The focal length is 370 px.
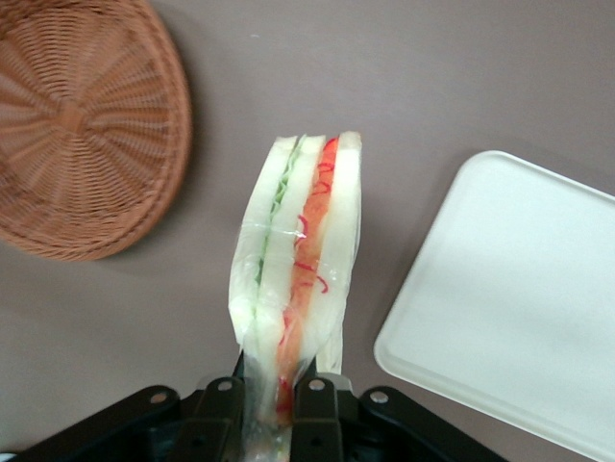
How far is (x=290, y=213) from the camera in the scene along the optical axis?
157 mm

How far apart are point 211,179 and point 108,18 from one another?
0.186 metres

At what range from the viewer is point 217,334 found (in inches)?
17.80

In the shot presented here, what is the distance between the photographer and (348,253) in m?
0.152

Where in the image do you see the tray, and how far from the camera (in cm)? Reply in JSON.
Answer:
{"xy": [509, 308], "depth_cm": 39.9}

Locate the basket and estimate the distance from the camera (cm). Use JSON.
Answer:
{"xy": [76, 115], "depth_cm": 39.6}

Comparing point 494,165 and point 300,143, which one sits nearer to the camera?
point 300,143

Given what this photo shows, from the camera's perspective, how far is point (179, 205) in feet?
1.376

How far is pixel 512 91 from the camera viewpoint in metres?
0.354

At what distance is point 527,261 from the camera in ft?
1.264

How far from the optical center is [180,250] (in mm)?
432

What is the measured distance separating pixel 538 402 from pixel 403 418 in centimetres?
42.1

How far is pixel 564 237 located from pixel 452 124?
0.162 m

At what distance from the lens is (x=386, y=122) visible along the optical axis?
375 millimetres

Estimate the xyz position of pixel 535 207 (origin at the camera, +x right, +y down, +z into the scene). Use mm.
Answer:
(227, -29, 373)

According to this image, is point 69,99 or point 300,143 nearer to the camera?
point 300,143

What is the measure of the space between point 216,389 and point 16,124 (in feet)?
1.478

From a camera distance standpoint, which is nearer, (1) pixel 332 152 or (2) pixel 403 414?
(2) pixel 403 414

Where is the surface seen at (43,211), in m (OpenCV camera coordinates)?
(-0.302, -0.028, 0.419)

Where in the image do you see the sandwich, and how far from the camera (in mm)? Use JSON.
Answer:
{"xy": [299, 249], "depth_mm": 147}
